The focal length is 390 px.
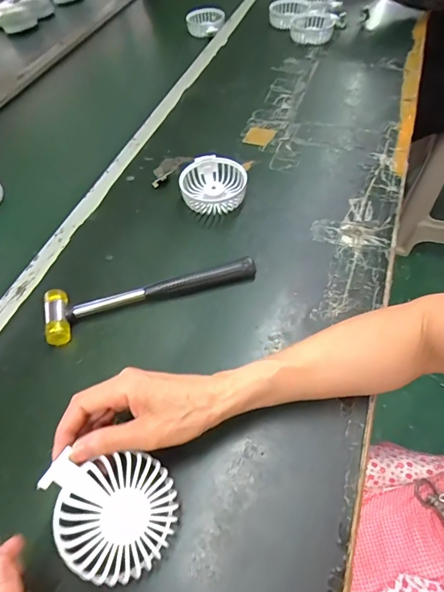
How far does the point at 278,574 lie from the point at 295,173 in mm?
482

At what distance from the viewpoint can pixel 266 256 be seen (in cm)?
47.8

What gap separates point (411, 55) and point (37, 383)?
0.86 metres

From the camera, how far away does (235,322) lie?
42.7 cm

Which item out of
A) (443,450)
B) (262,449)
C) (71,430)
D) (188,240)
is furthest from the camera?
(443,450)

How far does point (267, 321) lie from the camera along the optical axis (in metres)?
0.42

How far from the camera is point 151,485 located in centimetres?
29.5

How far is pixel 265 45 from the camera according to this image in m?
0.85

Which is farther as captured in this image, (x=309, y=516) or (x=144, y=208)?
(x=144, y=208)

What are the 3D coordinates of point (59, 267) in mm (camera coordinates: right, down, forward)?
(-203, -35, 485)

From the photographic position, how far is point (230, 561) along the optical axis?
0.993 feet

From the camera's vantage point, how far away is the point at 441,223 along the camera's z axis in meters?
1.19

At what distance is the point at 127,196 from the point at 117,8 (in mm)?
1372

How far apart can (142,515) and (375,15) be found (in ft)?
3.85

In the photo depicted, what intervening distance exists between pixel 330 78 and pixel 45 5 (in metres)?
0.87

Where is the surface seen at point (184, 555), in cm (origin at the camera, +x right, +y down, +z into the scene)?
(-3.0, 20.5, 30.6)

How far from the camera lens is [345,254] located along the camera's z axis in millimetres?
472

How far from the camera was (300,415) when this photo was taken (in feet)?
1.19

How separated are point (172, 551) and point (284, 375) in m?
0.17

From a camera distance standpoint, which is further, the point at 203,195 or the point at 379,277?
the point at 203,195

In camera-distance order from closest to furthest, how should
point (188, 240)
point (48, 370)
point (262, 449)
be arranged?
point (262, 449) < point (48, 370) < point (188, 240)

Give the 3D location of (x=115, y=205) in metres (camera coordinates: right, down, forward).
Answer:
(-0.150, -0.128, 0.544)

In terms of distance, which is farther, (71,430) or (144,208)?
(144,208)
